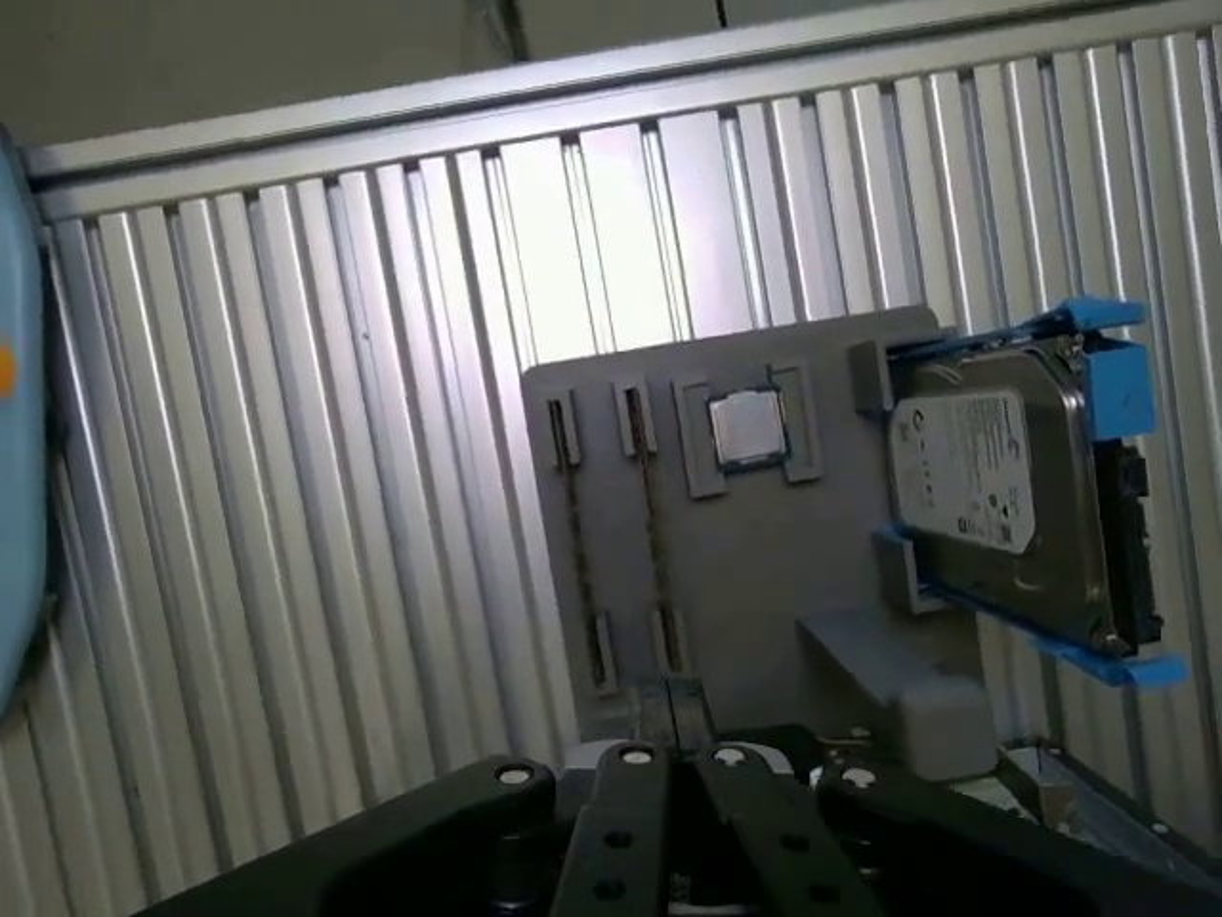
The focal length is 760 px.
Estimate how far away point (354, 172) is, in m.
0.367
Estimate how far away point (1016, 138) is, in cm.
37.2
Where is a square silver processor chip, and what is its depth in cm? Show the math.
Location: (749, 419)
Endpoints: (713, 434), (784, 422)
Apparent span = √((784 − 713)² + (434 − 422)²) = 72 px
True span ≈ 3.4 cm
Distance from the camera = focal length × true span / apparent span = 760 × 3.4 / 72 = 35.9 cm
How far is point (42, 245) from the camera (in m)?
0.356
